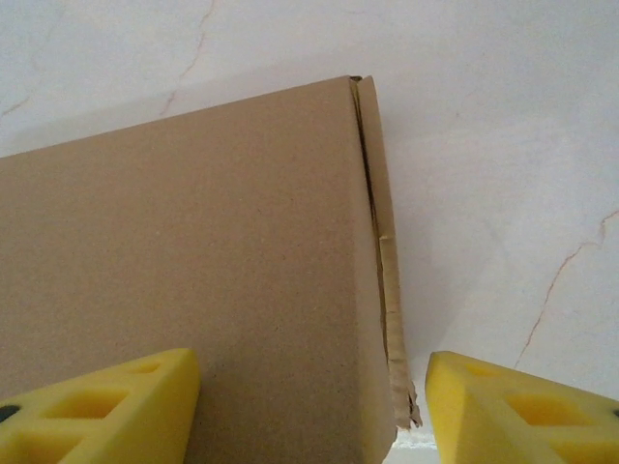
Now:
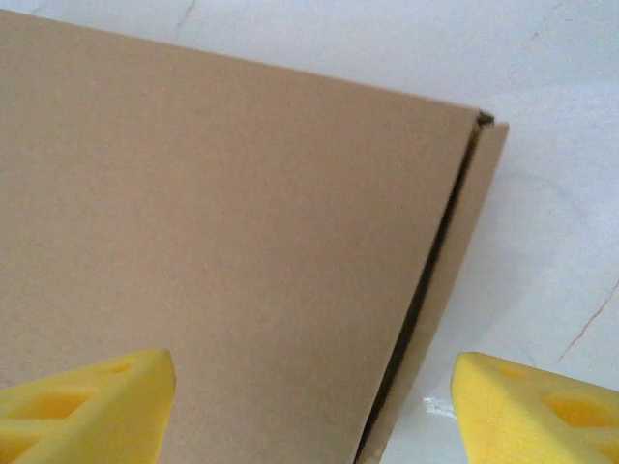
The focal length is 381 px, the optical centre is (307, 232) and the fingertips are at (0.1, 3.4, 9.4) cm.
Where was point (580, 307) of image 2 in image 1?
[522, 315]
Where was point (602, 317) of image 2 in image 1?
[544, 324]
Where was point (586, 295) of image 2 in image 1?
[524, 303]
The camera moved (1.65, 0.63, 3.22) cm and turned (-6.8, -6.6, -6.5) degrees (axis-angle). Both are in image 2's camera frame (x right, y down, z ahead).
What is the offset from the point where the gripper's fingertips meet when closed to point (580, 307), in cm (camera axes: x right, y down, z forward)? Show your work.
In image 1: (522, 315)
Lens distortion: small, but the parallax is too slight for a reliable depth
Depth by eye: about 16.0 cm
Right of the camera = (x - centre x) * depth / focal length = (580 - 307) * 16.0 / 381 = 11.5 cm
Down from the camera = (y - centre y) * depth / focal length = (307 - 232) * 16.0 / 381 = 3.1 cm
From the fingertips = (right, down, depth) - fingertips = (11.5, 3.1, 16.0) - (0.1, 3.4, 9.4) = (11.4, -0.3, 6.6) cm
Between the fingers? no
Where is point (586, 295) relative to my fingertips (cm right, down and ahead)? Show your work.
In image 1: (524, 303)
Lens distortion: too large to triangulate
Depth by eye: about 15.8 cm
Right of the camera: about 11.7 cm
Down from the camera: about 2.7 cm
From the fingertips = (right, down, depth) - fingertips = (11.7, 2.7, 15.8) - (0.1, 3.4, 9.4) = (11.6, -0.7, 6.4) cm
Between the fingers? no
